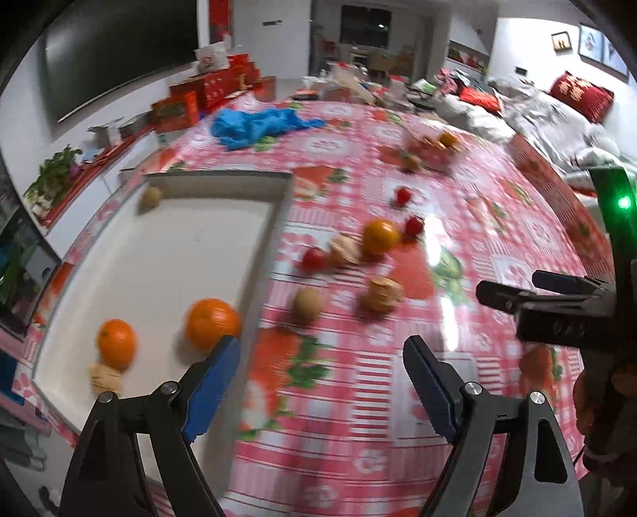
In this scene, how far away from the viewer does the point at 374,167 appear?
1.096 feet

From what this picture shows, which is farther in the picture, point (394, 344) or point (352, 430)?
point (394, 344)

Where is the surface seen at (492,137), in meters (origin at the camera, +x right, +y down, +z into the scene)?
(1.110, -0.876, 1.121)

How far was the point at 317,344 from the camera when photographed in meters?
0.173

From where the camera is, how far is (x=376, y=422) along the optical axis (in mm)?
138

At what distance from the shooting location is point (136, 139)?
115.9 cm

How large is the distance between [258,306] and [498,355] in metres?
0.203

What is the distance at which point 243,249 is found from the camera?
21.9 cm

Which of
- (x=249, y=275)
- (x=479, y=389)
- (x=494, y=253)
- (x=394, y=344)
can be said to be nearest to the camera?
(x=479, y=389)

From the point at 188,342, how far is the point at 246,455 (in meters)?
0.093

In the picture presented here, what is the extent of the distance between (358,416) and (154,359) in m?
0.156

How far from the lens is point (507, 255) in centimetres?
23.9

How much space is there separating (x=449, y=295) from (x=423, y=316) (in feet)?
0.126

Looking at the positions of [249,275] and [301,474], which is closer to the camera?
[301,474]

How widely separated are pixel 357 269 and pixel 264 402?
0.135 meters

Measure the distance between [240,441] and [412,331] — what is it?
0.494 ft

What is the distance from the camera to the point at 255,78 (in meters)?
2.095

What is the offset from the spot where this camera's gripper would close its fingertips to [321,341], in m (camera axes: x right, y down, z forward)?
(0.000, 0.016, 0.044)

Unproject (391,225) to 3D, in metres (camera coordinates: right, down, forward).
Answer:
(0.064, -0.042, 0.213)

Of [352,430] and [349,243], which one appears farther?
[349,243]

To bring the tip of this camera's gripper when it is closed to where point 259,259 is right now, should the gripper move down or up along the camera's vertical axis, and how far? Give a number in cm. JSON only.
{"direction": "up", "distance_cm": 4.6}

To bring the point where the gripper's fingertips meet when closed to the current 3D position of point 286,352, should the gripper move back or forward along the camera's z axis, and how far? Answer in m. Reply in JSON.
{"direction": "forward", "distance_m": 0.037}

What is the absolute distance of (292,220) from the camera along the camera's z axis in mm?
252

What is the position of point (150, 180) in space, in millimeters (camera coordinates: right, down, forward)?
(-225, -121, 251)

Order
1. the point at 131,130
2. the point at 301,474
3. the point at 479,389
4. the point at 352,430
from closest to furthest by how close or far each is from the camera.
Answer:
1. the point at 479,389
2. the point at 301,474
3. the point at 352,430
4. the point at 131,130

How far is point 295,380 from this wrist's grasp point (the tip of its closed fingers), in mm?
49

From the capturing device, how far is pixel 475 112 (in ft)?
4.323
